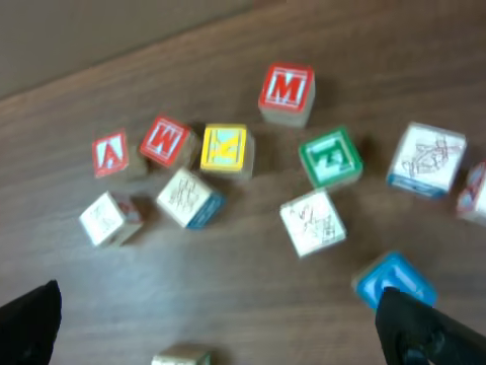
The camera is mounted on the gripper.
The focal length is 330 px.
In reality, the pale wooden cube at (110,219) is 4.1 cm wide.
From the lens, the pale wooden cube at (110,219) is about 24.3 cm away.
